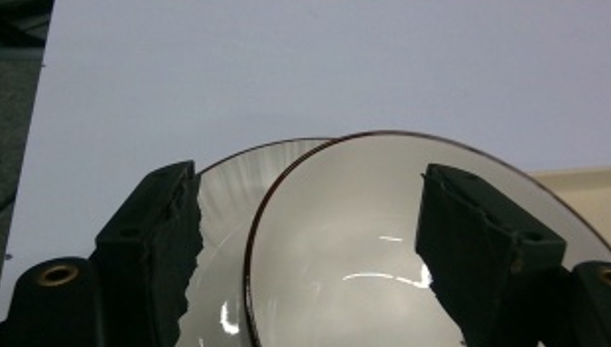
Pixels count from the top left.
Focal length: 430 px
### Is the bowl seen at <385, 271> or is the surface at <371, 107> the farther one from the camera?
the surface at <371, 107>

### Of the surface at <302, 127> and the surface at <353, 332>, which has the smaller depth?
the surface at <353, 332>

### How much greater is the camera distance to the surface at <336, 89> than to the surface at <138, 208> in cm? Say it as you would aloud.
nineteen centimetres

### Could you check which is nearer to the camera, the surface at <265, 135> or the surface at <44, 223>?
the surface at <44, 223>

